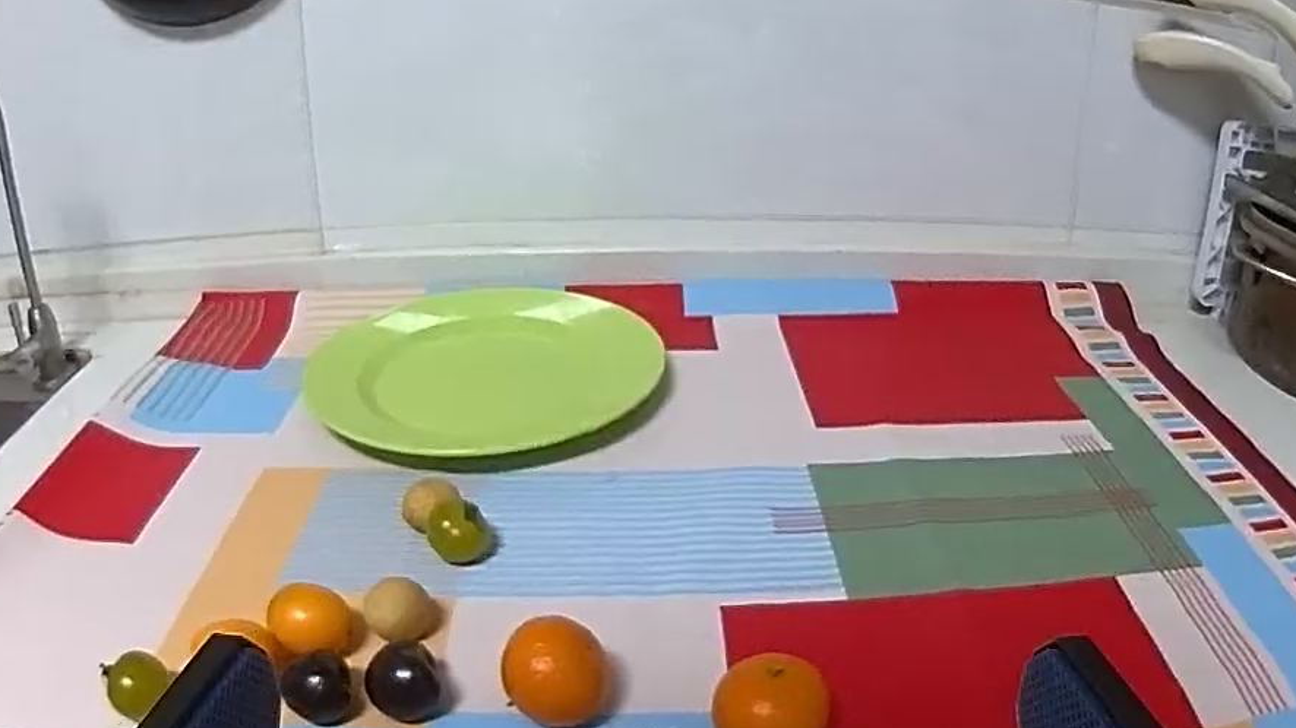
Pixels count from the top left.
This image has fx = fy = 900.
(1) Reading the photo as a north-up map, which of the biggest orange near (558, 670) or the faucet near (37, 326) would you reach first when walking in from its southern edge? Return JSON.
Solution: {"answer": "the biggest orange"}
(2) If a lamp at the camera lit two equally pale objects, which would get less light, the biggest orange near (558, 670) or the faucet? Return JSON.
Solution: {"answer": "the faucet"}
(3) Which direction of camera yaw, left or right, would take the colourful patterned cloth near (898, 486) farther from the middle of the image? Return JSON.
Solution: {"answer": "left"}
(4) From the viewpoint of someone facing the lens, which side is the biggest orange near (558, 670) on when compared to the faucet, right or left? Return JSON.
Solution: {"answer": "left"}
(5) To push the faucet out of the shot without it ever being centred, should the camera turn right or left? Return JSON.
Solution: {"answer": "right"}
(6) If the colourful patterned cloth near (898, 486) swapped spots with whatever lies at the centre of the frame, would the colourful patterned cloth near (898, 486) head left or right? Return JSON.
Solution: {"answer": "left"}
